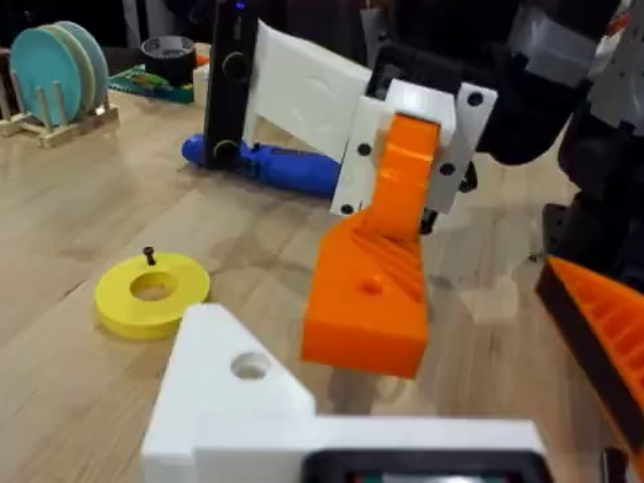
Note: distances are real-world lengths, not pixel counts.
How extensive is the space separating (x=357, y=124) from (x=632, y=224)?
0.280 meters

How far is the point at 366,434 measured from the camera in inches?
3.99

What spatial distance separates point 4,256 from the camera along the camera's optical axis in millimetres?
428

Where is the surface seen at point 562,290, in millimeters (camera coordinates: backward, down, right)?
(-191, 19, 93)

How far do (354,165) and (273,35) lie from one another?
0.110m

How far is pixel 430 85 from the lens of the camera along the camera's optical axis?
0.265 m

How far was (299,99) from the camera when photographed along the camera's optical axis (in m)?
0.324

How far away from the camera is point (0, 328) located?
1.188 feet

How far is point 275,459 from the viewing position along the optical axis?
0.099 meters

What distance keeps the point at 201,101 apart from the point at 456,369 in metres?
0.571

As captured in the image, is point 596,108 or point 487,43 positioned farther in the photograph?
point 596,108

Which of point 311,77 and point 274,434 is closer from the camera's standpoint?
point 274,434

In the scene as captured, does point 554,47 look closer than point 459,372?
Yes

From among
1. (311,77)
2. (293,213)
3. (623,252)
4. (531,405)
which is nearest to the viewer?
(311,77)

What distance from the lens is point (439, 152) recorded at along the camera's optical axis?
0.230 metres

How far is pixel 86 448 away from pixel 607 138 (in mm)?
442

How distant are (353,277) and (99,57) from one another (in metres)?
0.599

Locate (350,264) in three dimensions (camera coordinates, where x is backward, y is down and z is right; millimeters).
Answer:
(-178, 9, 10)

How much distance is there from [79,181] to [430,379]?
1.407 ft

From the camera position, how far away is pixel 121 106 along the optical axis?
0.731 metres

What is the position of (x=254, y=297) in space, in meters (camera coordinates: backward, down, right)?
(-0.415, 0.048, -0.058)

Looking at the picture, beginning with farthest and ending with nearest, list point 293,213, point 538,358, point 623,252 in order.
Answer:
point 293,213
point 623,252
point 538,358

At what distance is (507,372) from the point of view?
0.373 meters
